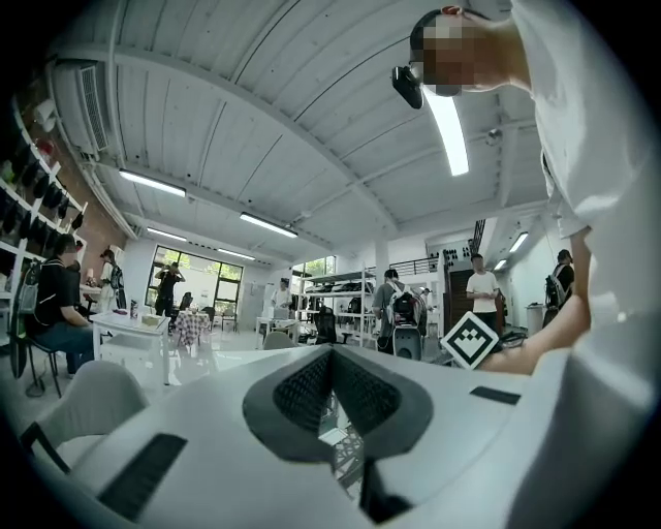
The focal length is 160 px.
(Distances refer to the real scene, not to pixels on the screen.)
A straight line from point (328, 129) to point (287, 175) would be 0.96 m long.
The distance from the camera to point (278, 226) is 2.90 m.
In this image, the depth of point (228, 172) is roughly 1.98 m.
The camera sees point (407, 189) at a depth of 2.20 m.
Measured from the camera, point (328, 129) is 1.42 m away.
The real-world distance between point (193, 337) and point (350, 277) is approximately 3.50 m.
The camera sees point (193, 337) at a depth of 2.31 m.
For point (287, 175) versus point (350, 277), closer to the camera is point (287, 175).
